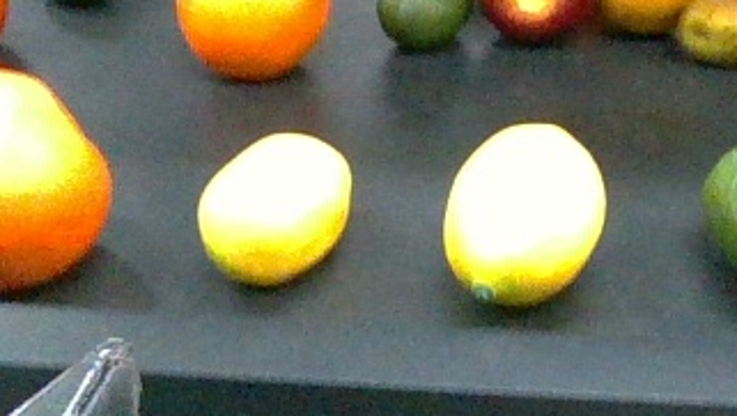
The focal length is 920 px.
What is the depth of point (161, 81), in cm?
59.8
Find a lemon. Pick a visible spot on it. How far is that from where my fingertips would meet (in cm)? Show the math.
Where the fingertips would meet: pixel (499, 378), depth ~ 10.0 cm
Lemon: pixel (524, 212), depth ~ 36.9 cm
Forward = object depth - fingertip depth = 36.9 - 10.0 = 26.9 cm
Right of the fingertips ~ 3.1 cm
Down from the fingertips ~ -0.6 cm
Distance = sqrt(forward**2 + right**2 + down**2) = sqrt(26.9**2 + 3.1**2 + (-0.6)**2) = 27.1 cm
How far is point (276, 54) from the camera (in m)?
0.583
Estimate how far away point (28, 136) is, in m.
0.373
